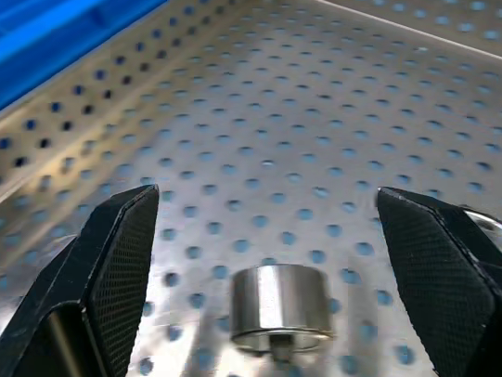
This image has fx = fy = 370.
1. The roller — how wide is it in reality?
1.4 inches
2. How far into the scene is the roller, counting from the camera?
4.9 inches
